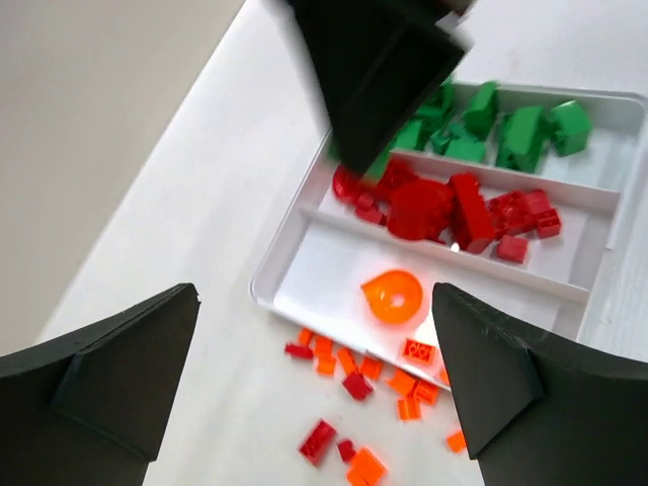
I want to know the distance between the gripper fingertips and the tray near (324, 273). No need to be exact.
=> The tray near (324, 273) is 0.24 m away.
